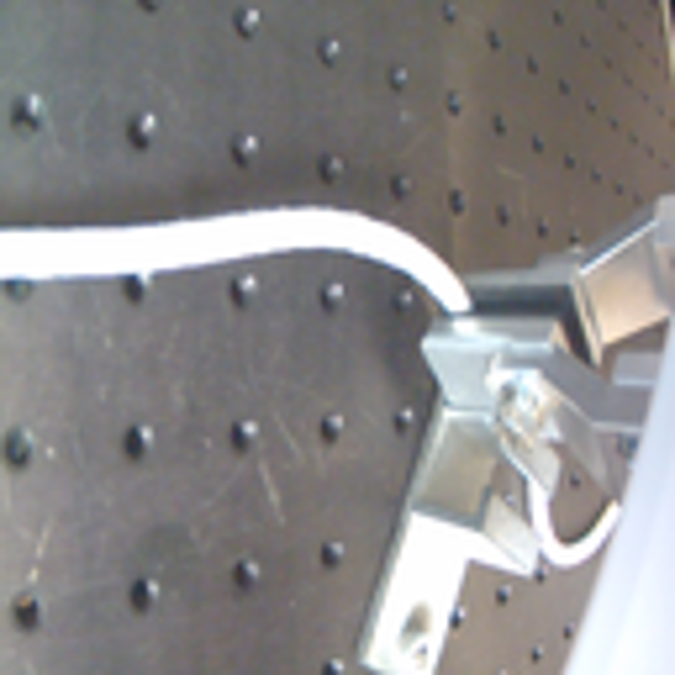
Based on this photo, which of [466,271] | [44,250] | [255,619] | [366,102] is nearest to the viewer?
[44,250]

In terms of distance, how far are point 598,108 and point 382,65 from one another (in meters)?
0.140

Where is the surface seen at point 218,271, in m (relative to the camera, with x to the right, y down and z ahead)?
(-0.025, -0.011, 0.121)

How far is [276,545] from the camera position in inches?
5.07

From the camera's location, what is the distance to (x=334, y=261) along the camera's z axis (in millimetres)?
141

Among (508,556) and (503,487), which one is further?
(503,487)

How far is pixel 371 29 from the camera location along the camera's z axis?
15.1cm

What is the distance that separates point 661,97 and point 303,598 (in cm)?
31.0

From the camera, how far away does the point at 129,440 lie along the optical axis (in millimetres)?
109

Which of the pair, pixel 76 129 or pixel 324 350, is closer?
pixel 76 129

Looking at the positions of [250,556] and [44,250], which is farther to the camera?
[250,556]

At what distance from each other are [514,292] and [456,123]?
0.061 metres

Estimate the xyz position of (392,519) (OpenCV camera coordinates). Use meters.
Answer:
(0.017, 0.038, 0.151)

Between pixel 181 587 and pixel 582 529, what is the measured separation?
0.173 metres

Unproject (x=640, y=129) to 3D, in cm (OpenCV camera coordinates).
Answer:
(16.9, -8.5, 26.6)

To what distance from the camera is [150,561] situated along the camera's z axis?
11.0 cm

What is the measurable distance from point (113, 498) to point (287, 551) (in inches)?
1.74

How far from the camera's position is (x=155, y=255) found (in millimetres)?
103

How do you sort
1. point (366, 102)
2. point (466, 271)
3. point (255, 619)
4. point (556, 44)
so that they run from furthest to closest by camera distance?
point (556, 44) > point (466, 271) > point (366, 102) > point (255, 619)

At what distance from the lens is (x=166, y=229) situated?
10.4 cm

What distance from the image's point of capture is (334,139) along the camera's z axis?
142mm

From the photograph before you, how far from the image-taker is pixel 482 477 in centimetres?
16.8

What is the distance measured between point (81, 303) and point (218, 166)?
0.039m
